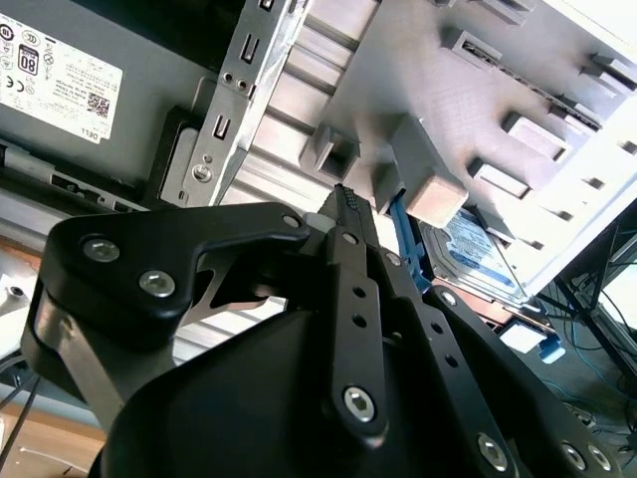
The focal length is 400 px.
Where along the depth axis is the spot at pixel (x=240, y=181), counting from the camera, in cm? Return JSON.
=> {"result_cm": 38.3}
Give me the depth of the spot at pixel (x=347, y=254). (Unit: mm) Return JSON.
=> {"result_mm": 111}
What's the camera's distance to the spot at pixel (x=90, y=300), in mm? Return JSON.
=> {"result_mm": 69}
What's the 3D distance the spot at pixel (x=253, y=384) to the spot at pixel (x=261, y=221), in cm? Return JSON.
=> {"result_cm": 5.0}
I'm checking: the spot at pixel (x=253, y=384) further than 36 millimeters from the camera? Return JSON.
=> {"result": true}
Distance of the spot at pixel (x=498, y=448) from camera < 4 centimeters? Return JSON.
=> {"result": false}
